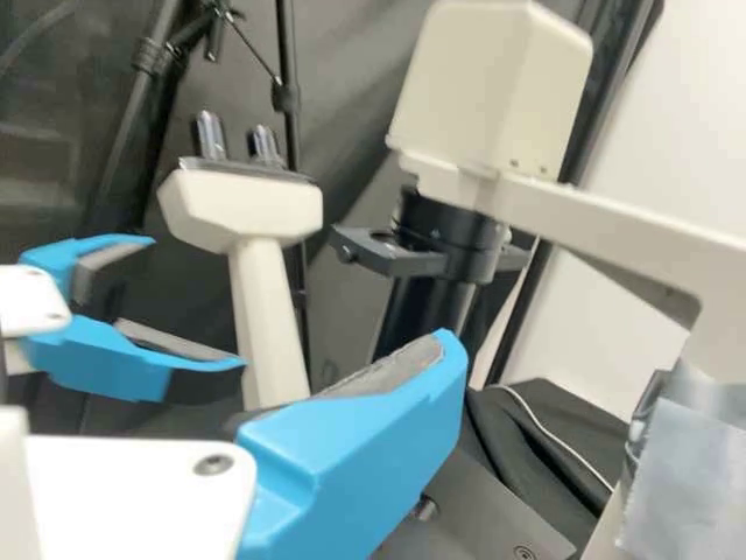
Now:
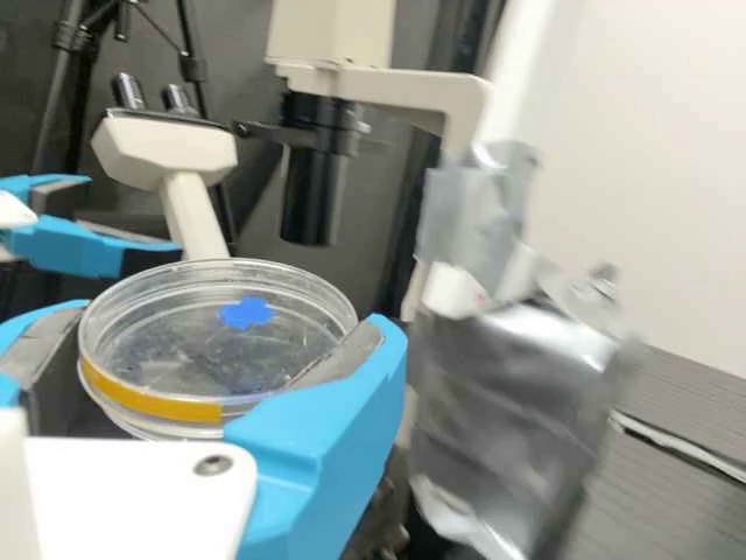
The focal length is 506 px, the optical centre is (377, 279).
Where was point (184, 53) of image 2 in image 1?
[278, 79]
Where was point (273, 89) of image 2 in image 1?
[364, 121]
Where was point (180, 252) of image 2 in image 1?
[242, 369]
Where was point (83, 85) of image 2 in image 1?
[166, 105]
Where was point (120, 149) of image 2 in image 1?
[189, 210]
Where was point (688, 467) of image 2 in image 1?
out of view
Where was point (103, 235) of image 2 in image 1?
[147, 347]
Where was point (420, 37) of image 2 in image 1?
hidden
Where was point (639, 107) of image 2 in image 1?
out of view
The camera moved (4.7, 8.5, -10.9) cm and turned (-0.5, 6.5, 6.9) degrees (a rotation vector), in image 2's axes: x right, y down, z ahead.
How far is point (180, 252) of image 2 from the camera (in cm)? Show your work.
Same point in image 1: (242, 369)
Lens distortion: small
Corrected for the turn = (242, 369) rotated by (0.5, -6.5, -6.9) degrees = (191, 387)
Disparity in y = 387 − 252 = 135 px
Pixels from centre = 387 − 279 = 108 px
Depth = (focal length × move down − pixels from centre × move ahead) / disparity = (506 × 8.5 − 108 × (-10.9)) / 135 = (4301 − (-1177.2)) / 135 = 5478.2 / 135 = 40.6 cm
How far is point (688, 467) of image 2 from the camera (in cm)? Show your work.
Same point in image 1: out of view, so can't triangulate
Depth by eye ≈ 39.3 cm
